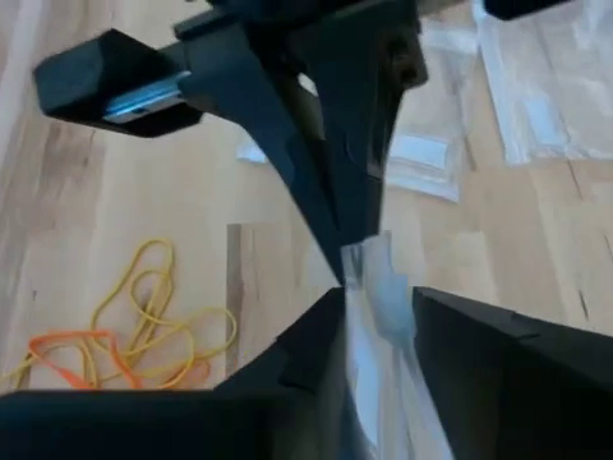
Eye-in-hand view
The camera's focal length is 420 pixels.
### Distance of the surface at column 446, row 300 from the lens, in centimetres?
About 9.1 centimetres.

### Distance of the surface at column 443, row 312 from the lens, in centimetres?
About 8.5 centimetres.

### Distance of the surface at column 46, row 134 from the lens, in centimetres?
About 32.0 centimetres.

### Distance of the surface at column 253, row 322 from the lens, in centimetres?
About 26.2 centimetres.

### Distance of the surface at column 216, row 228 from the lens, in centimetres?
About 28.7 centimetres.

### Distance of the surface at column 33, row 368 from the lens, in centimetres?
About 25.9 centimetres.

